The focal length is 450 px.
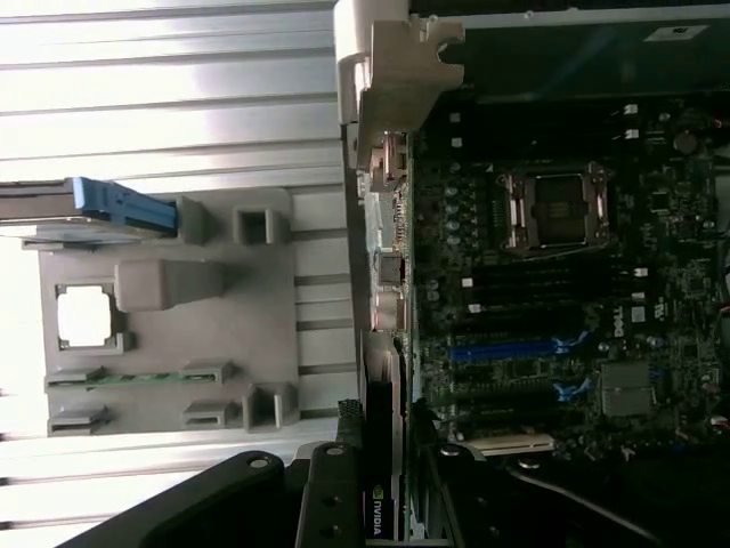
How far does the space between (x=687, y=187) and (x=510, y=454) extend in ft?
0.916

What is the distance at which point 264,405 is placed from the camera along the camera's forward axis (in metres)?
0.381

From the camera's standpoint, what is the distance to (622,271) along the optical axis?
385mm

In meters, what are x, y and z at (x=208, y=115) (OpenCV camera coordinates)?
(-0.138, -0.144, 0.394)

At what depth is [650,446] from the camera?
0.394 m

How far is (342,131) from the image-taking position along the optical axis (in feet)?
1.268

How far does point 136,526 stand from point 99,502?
419 mm

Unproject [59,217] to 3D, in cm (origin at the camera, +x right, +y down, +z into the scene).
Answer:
(-16.4, -3.3, 24.0)

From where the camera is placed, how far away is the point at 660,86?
36.4cm

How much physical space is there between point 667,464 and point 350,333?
0.961ft

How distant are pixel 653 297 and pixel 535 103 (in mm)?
198

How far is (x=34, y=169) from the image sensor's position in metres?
0.393

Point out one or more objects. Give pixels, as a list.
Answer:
- gpu (384,512)

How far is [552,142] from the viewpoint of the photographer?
15.01 inches

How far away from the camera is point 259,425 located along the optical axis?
36.7cm
